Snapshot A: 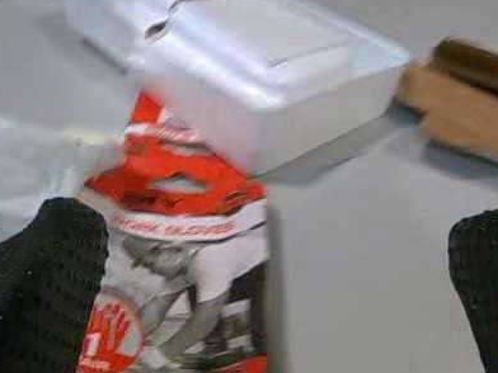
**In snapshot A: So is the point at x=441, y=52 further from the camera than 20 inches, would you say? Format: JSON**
{"answer": false}

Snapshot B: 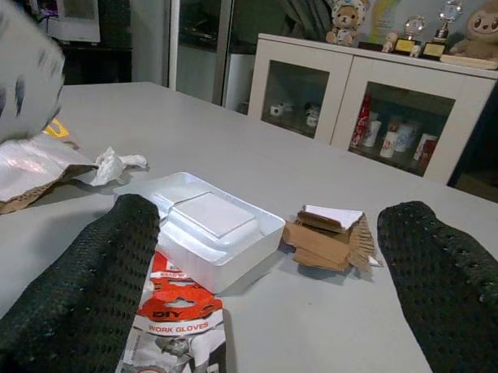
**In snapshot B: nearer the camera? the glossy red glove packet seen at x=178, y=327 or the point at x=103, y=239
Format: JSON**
{"answer": "point at x=103, y=239"}

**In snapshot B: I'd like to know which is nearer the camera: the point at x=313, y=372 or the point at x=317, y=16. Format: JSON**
{"answer": "point at x=313, y=372"}

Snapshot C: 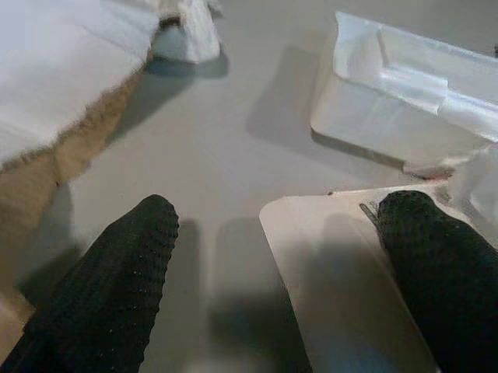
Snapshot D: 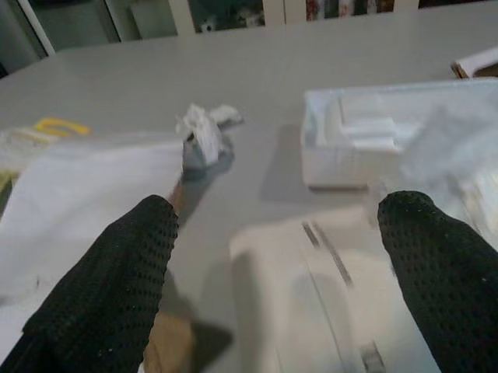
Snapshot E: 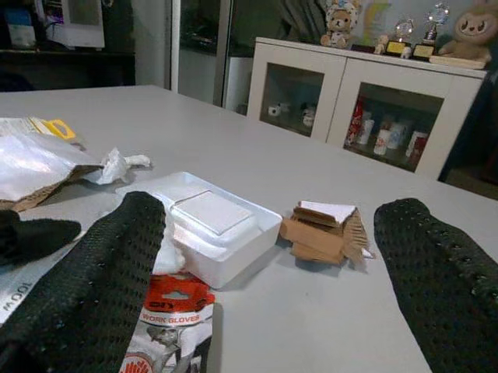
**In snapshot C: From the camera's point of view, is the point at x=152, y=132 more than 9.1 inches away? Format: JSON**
{"answer": false}

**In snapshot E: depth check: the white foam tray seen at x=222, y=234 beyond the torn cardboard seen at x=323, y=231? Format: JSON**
{"answer": false}

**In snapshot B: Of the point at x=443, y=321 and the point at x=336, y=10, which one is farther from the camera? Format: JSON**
{"answer": "point at x=336, y=10"}

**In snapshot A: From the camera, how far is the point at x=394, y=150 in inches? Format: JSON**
{"answer_in": 9.2}

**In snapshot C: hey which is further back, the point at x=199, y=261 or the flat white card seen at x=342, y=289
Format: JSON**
{"answer": "point at x=199, y=261"}

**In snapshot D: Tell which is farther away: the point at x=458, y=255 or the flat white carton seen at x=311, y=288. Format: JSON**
{"answer": "flat white carton seen at x=311, y=288"}

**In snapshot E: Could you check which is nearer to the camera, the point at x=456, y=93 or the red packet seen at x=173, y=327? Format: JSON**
{"answer": "red packet seen at x=173, y=327"}

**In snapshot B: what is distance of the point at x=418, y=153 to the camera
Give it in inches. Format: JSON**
{"answer_in": 38.4}

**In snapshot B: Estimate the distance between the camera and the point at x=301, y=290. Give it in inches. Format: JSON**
{"answer_in": 11.2}

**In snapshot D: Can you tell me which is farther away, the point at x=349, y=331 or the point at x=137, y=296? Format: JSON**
{"answer": "point at x=349, y=331"}

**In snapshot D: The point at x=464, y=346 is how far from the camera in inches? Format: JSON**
{"answer_in": 2.5}

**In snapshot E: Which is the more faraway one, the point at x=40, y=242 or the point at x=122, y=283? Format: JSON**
{"answer": "point at x=40, y=242"}

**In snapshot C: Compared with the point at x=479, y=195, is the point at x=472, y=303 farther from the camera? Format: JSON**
{"answer": false}

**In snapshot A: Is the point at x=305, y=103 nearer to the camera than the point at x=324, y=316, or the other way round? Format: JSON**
{"answer": "point at x=324, y=316"}

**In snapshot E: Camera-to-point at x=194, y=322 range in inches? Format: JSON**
{"answer_in": 8.9}

